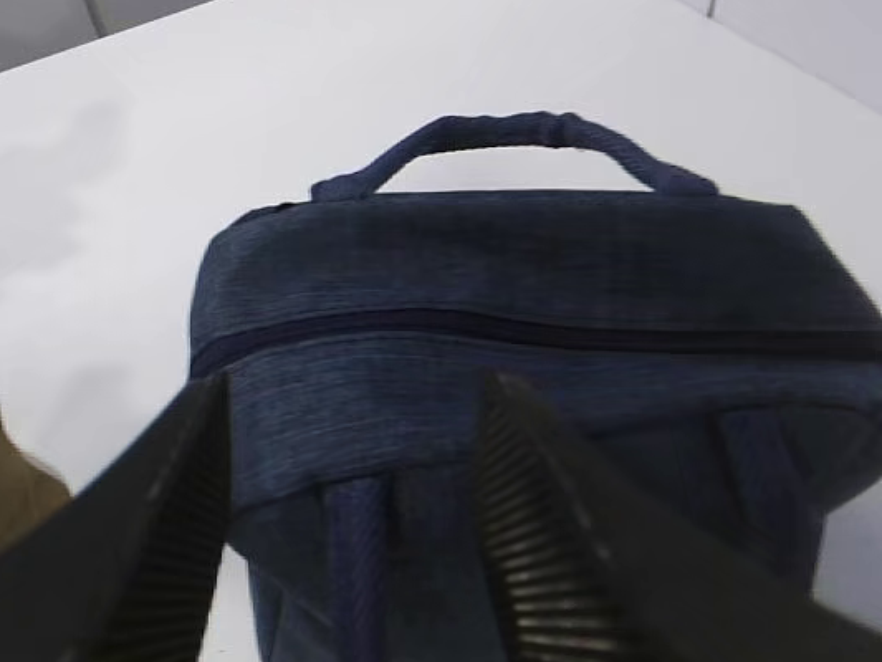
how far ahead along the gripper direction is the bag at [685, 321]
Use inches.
4.7

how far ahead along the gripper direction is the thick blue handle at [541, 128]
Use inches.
9.3

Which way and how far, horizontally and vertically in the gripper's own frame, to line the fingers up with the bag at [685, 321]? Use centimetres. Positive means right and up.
(10.7, -5.0)

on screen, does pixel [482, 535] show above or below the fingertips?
below

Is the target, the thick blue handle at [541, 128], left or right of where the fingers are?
right

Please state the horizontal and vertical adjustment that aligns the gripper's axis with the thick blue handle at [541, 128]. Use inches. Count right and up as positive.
(3.4, -0.8)

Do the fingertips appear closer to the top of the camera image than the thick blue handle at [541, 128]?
no

